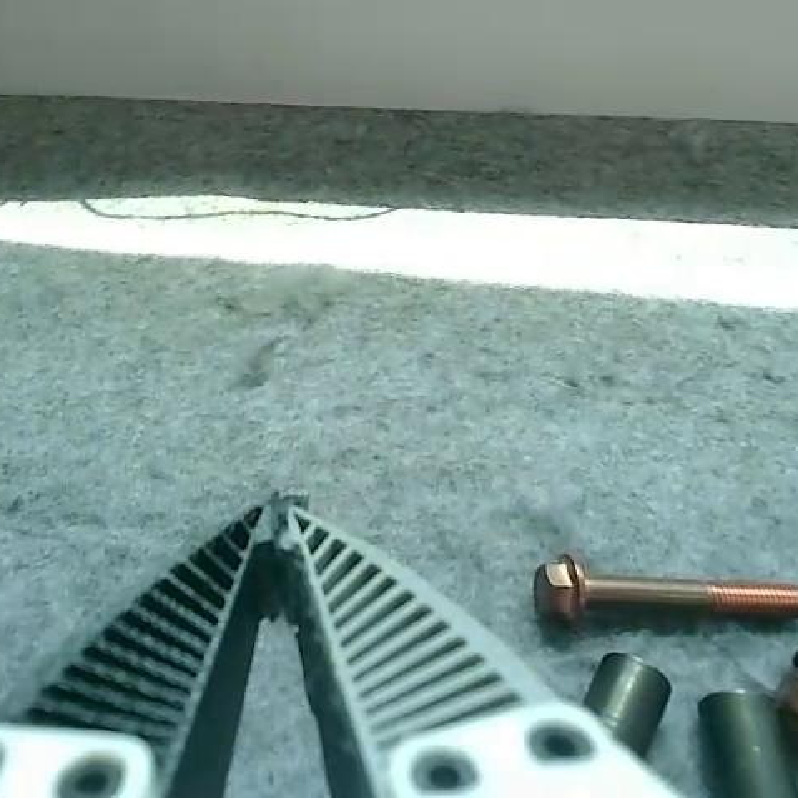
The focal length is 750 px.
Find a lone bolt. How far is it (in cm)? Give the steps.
Location: (674, 592)
Edge pixels: (533, 584), (794, 618)
Span in pixels = √((794 - 533)² + (618 - 584)²) = 263 px
Physical span ≈ 7.4 cm
Depth = focal length · physical span / span in pixels = 750 · 7.4 / 263 = 21.1 cm
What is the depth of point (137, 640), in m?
0.09
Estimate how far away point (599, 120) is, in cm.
41.7
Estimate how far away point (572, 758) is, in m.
0.07
